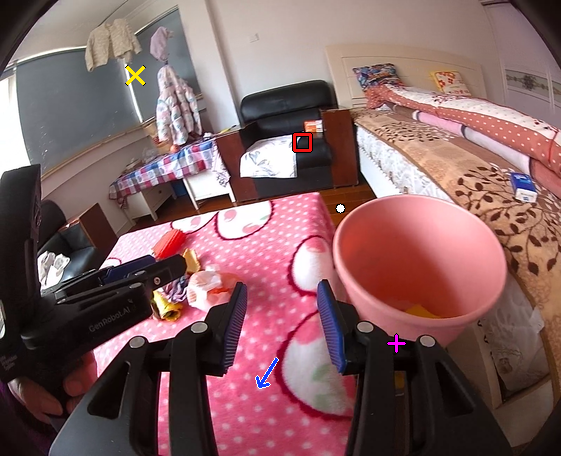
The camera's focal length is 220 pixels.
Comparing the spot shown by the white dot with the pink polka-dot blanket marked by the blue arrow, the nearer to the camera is the pink polka-dot blanket marked by the blue arrow.
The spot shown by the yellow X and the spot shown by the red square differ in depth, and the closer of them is the spot shown by the red square.
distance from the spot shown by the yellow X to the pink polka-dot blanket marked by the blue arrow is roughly 3.0 m
